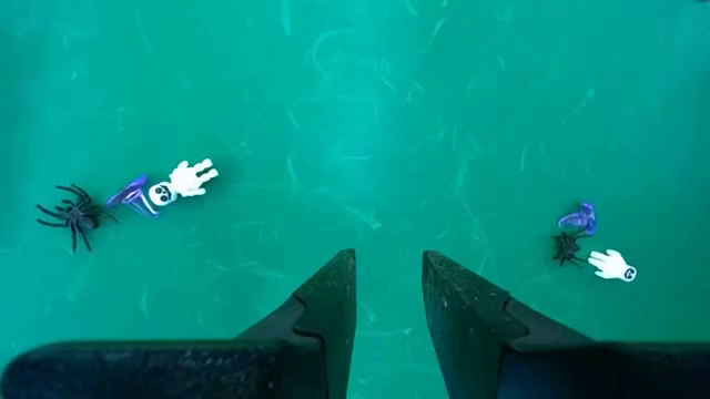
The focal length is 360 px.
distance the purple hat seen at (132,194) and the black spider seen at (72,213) 3.0 centimetres
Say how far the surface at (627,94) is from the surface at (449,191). 15.5 centimetres
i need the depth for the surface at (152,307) 19.7 centimetres
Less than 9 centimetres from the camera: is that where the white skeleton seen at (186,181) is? no
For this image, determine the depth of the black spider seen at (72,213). 18.2 centimetres
